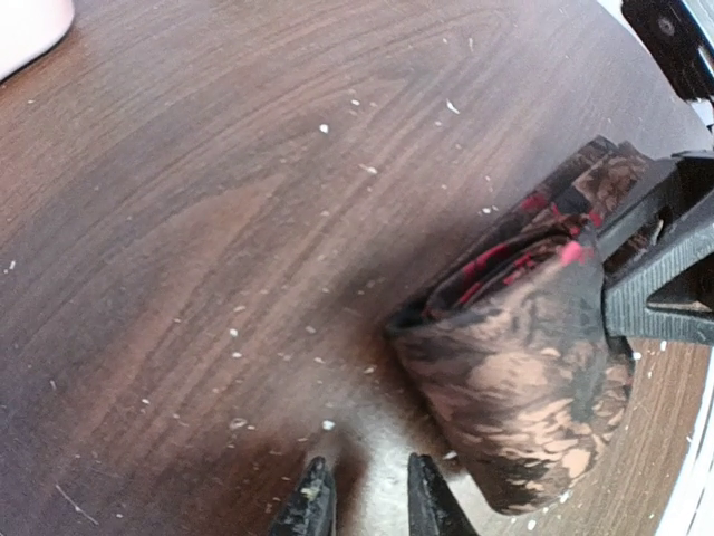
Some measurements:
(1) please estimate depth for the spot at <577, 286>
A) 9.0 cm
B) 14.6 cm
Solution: A
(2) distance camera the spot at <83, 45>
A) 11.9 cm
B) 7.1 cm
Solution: A
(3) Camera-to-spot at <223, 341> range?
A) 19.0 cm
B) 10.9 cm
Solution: B
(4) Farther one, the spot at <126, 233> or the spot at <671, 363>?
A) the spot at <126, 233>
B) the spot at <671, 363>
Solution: B
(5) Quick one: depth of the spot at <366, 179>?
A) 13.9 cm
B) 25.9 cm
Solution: A
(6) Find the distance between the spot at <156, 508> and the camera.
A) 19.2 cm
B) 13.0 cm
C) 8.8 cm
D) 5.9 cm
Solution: C
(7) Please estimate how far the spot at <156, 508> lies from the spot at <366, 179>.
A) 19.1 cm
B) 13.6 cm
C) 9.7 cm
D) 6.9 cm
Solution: B
